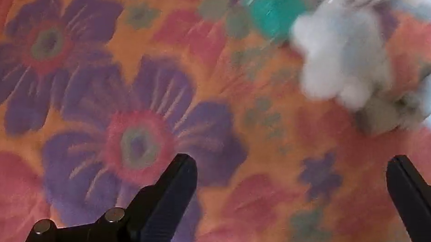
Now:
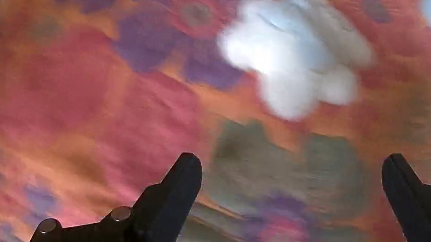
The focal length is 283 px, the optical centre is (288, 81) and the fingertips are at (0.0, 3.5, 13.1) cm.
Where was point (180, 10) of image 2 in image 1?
[118, 139]
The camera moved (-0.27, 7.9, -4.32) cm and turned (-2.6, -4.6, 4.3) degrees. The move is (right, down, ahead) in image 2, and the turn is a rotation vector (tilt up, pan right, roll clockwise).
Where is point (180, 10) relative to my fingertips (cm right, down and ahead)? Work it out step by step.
Match in image 1: (118, 139)
Lens distortion: too large to triangulate
Depth by eye: about 17.8 cm
Right of the camera: about -7.4 cm
Down from the camera: about -4.8 cm
From the fingertips = (right, down, depth) - fingertips = (-7.4, -4.8, 17.8) - (0.0, 3.5, 13.1) = (-7.4, -8.3, 4.7) cm
Would closing now pinch that exact spot? no
